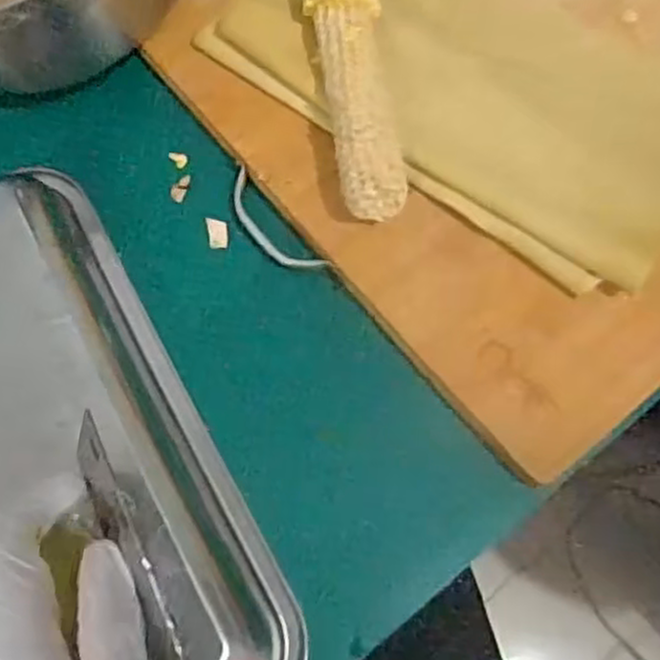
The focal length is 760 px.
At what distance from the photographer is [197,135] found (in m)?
0.475

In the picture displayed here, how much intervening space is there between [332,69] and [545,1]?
0.164 m

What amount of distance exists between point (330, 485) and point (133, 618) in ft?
0.497

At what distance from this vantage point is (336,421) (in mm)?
430

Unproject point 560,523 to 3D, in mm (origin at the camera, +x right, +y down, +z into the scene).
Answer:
(322, 271, 1142)

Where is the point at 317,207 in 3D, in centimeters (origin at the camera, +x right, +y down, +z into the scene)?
(-0.8, -7.2, 44.3)

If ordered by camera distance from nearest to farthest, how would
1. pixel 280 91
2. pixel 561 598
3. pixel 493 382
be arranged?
pixel 493 382
pixel 280 91
pixel 561 598

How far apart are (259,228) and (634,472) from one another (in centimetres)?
82.7

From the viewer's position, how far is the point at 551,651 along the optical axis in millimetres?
1171

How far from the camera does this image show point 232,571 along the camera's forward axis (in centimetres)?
38.4

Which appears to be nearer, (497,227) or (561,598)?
(497,227)

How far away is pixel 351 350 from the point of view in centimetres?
43.6

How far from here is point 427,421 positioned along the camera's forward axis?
42.0cm

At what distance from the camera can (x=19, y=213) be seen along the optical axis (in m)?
0.417

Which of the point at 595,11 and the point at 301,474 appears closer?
the point at 301,474

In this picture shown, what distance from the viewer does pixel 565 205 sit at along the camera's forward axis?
1.474 ft

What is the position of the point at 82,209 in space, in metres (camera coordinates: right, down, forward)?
(-0.152, -0.075, 0.454)

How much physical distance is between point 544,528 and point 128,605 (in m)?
0.957

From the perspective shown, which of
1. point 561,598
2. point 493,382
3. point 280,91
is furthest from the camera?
point 561,598

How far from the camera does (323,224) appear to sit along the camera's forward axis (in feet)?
1.441

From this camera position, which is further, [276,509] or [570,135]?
[570,135]

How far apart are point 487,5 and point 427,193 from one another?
5.80 inches

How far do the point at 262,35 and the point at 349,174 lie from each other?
13.0 centimetres
